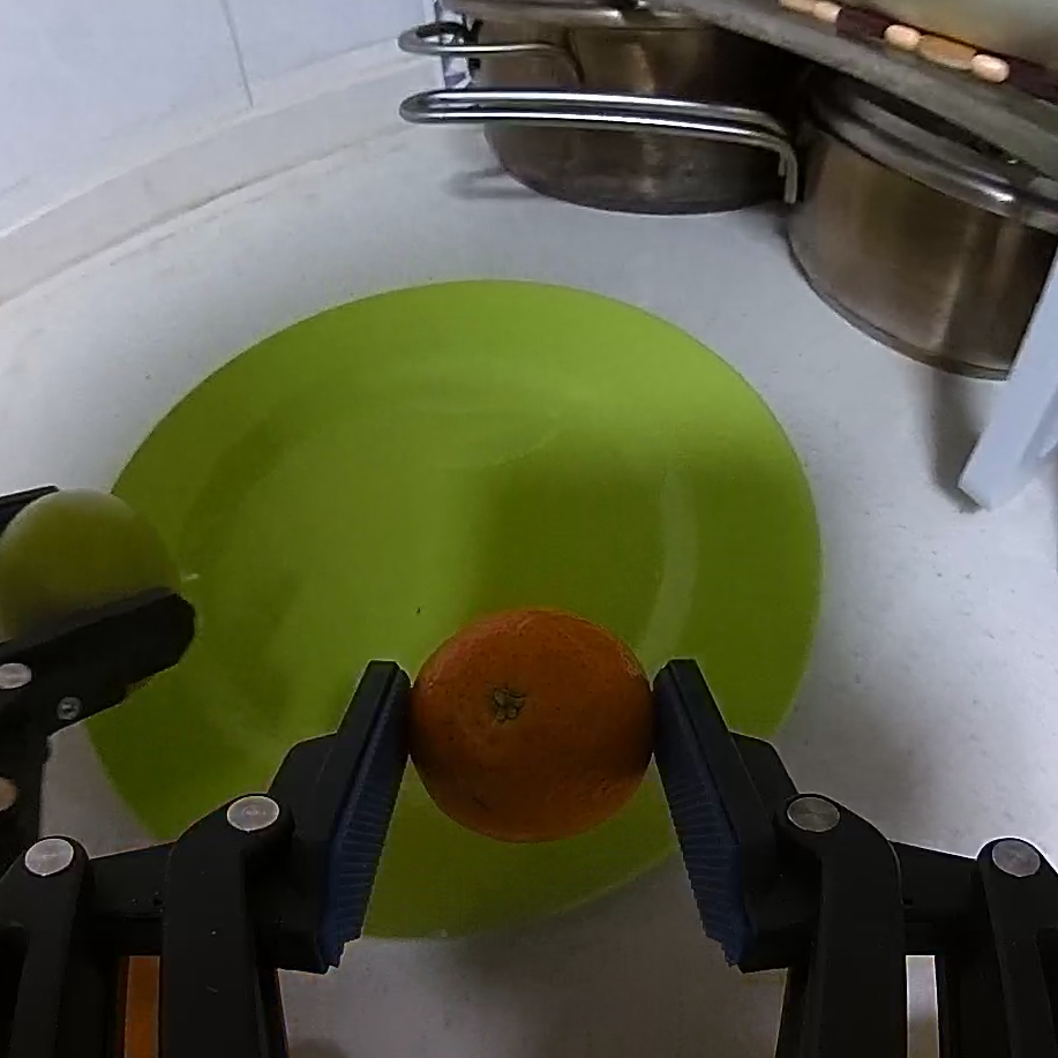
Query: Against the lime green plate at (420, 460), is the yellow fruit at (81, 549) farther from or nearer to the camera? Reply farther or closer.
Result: Closer.
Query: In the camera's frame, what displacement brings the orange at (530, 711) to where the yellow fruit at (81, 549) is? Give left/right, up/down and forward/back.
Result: Left 0.097 meters / up 0.020 meters / forward 0.030 meters.
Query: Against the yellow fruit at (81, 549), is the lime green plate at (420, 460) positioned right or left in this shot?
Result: Right.
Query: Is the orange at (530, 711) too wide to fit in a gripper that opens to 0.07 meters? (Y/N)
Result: N.
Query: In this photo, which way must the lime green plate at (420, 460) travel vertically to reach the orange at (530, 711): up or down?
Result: Down.
